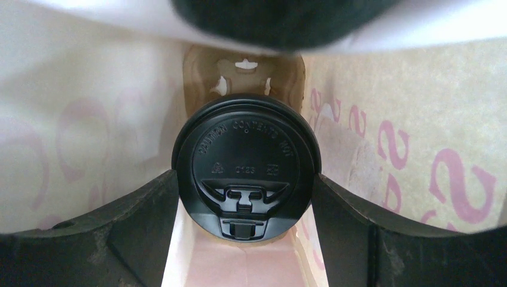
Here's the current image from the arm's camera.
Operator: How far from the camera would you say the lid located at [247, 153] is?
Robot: about 13.7 centimeters
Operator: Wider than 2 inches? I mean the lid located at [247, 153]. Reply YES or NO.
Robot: YES
